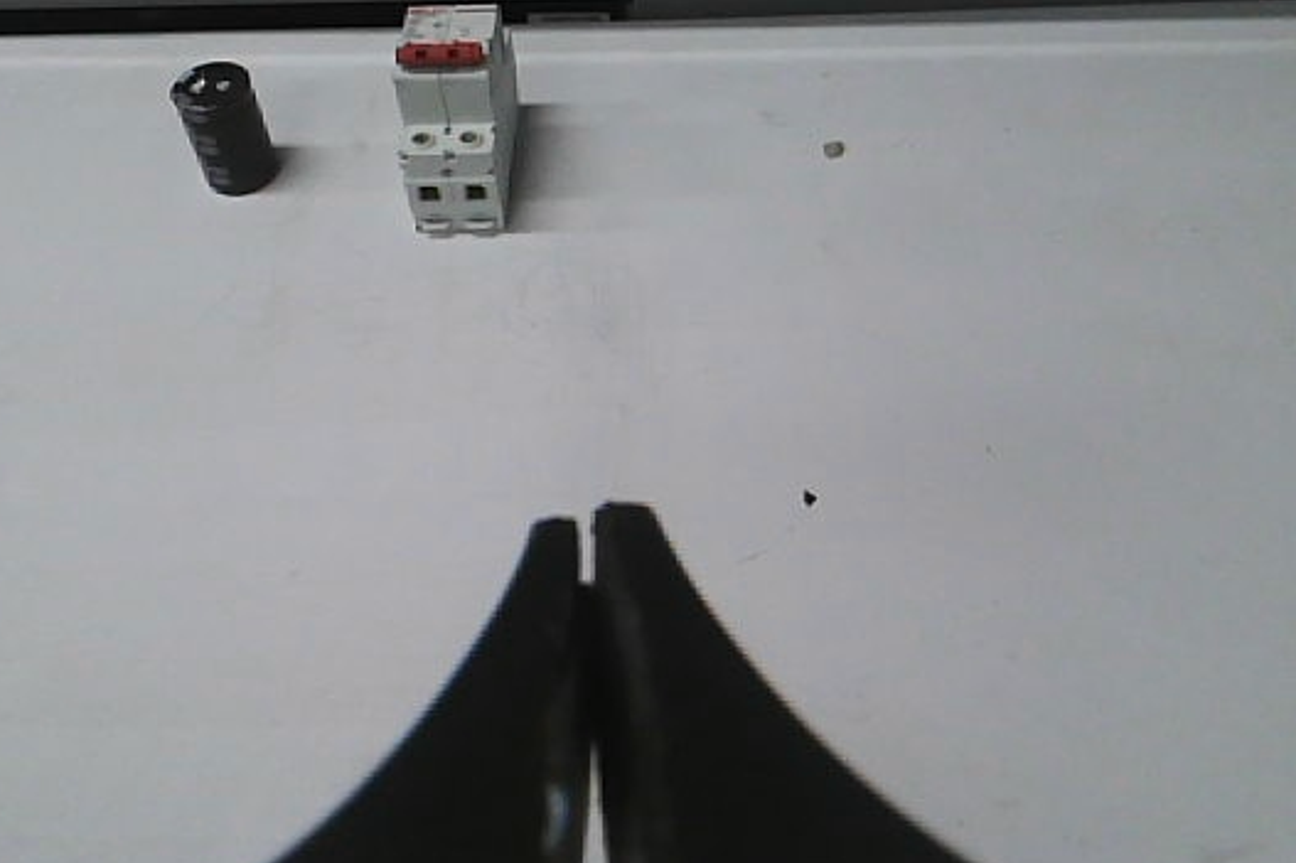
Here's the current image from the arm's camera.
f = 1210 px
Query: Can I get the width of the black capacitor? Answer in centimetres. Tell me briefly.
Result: Edge to edge, the black capacitor spans 2.7 cm.
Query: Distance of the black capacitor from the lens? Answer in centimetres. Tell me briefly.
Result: Seen from the camera, the black capacitor lies at a depth of 45.9 cm.
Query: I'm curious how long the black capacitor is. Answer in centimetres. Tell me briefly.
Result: End to end, the black capacitor spans about 5.1 cm.
